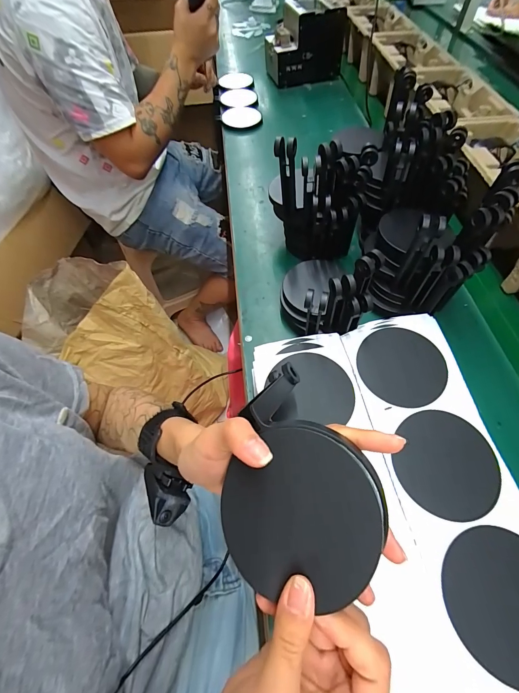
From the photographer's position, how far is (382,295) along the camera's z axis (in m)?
0.415

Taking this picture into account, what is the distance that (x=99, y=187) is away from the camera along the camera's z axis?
751mm

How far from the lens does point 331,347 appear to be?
0.360 meters

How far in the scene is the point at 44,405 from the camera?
0.290m

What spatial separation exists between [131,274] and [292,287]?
1.400 ft

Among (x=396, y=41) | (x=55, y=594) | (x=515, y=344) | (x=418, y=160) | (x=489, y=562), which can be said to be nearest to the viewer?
(x=55, y=594)

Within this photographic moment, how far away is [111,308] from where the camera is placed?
2.316 ft

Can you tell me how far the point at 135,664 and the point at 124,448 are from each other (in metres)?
0.185

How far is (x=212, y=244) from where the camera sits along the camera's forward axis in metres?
0.881

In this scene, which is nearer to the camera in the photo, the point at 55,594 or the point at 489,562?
the point at 55,594

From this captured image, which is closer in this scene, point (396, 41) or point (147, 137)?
point (147, 137)

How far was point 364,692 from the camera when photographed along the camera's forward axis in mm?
163

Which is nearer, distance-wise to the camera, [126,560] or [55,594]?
[55,594]

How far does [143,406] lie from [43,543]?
0.460ft

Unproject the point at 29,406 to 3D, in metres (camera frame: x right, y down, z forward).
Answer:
(-0.196, 0.049, 0.277)

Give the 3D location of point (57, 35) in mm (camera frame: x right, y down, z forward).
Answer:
(-331, -512, 477)

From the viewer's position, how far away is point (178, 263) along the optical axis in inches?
56.82

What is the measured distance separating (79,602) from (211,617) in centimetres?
21.1

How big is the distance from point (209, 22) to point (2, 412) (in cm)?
74.4

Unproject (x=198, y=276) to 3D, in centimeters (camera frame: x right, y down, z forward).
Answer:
(-27.3, -32.8, 138.6)

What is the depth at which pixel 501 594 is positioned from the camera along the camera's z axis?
24.9cm

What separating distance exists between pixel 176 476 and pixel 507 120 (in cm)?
75.6

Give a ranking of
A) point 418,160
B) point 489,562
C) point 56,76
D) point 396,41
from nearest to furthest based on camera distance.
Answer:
point 489,562 < point 418,160 < point 56,76 < point 396,41
